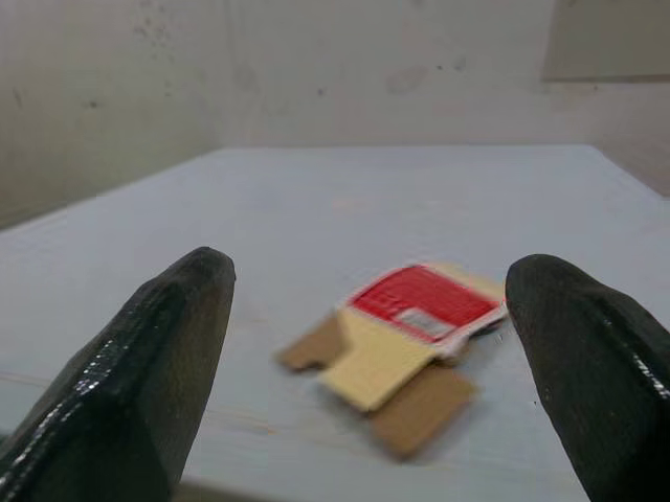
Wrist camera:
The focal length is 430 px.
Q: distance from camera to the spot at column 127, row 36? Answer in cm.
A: 94.8cm
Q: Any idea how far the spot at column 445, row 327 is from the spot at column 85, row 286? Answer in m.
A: 0.304m
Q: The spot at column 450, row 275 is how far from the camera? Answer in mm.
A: 338mm
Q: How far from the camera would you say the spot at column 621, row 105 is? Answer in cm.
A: 84.6cm
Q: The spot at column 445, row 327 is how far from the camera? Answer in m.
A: 0.266m
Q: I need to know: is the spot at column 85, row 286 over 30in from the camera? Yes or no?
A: No
